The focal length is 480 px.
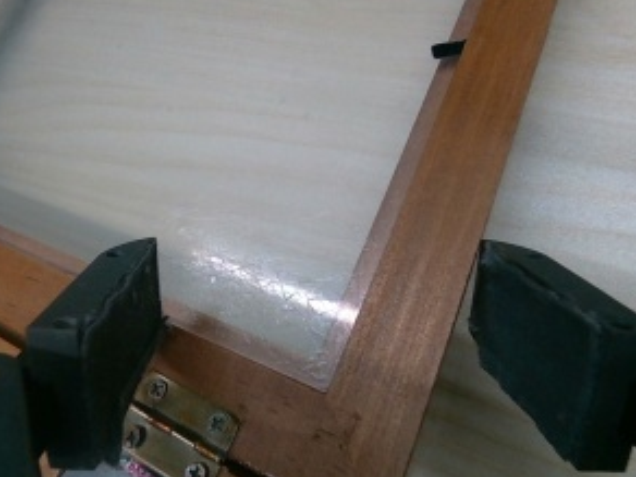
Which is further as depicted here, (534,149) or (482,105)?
(534,149)

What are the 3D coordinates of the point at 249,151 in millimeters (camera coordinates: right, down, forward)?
(-25, -31, 168)

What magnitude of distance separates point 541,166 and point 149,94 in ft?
0.483

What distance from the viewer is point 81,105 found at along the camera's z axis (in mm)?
199

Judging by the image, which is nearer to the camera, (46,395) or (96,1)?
(46,395)

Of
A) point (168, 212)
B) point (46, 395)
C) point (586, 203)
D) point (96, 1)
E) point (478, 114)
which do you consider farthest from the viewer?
point (96, 1)

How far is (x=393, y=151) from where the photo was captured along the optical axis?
153 millimetres

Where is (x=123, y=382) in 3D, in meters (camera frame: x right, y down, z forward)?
(-0.030, 0.022, 0.071)

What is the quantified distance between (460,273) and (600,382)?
0.032 m

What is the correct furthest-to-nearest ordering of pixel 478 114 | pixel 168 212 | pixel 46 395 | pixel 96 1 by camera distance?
pixel 96 1, pixel 168 212, pixel 478 114, pixel 46 395

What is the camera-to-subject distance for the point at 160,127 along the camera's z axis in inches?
7.19

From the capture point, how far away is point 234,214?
0.162 meters

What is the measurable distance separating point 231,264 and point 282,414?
0.246ft

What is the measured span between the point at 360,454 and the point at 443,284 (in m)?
0.036

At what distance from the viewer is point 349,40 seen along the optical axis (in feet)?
0.561

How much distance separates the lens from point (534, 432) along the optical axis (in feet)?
0.397

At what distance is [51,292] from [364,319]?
0.075 meters

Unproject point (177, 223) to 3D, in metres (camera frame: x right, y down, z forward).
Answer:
(-0.051, -0.006, 0.167)

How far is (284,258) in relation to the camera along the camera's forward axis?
15.2 centimetres

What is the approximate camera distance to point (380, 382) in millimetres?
89

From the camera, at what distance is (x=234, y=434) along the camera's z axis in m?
0.088

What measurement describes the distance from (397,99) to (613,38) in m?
0.063
